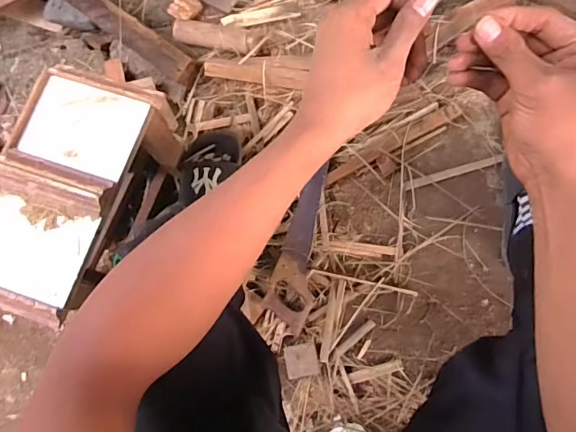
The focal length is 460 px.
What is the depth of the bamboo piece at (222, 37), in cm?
100.9
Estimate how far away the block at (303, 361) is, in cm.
90.4
